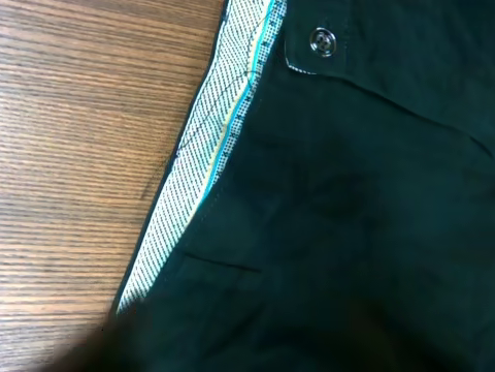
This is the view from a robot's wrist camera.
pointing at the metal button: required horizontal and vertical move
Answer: right: 3.7 cm / up: 6.4 cm
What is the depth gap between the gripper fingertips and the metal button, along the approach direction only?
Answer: 11.5 cm
